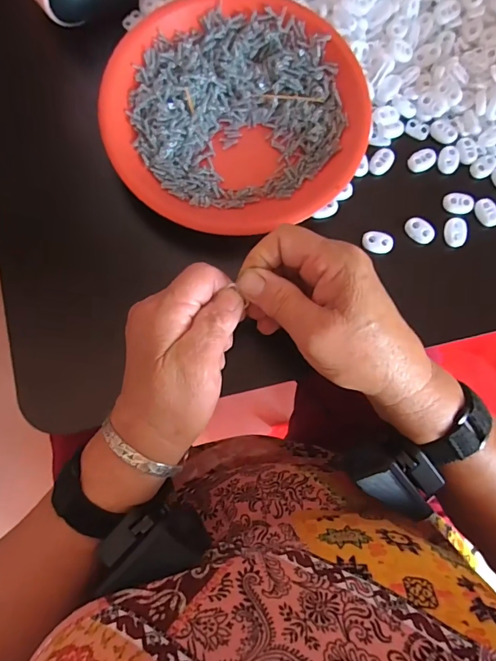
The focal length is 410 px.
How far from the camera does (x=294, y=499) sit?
283 millimetres

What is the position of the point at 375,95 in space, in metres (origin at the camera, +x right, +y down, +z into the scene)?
(0.101, -0.187, 0.331)

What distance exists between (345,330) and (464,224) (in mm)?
170

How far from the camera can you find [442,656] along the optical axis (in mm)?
170

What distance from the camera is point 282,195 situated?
31.8 cm

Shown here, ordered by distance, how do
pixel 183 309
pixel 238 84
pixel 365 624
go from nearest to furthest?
pixel 365 624, pixel 183 309, pixel 238 84

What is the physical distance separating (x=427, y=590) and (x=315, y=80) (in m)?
0.34

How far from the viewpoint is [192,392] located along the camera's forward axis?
0.710ft

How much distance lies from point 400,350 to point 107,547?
198 millimetres

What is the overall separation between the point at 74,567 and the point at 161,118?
0.31 meters

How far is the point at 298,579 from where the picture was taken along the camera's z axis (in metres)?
0.21

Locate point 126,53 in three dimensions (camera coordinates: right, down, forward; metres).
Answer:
(-0.091, -0.209, 0.315)

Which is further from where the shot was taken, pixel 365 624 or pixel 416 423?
pixel 416 423

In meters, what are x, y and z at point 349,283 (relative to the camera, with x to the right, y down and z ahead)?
(0.055, -0.026, 0.226)

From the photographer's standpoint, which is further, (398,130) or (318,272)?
(398,130)

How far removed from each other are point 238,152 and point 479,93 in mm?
197

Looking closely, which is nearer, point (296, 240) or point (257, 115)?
point (296, 240)

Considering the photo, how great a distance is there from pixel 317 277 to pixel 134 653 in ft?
0.66

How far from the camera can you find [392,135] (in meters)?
0.33

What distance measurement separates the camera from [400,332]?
0.768 ft

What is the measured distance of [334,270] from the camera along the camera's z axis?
0.749 feet

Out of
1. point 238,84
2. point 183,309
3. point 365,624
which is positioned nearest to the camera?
point 365,624

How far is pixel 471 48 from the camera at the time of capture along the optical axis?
1.112 ft
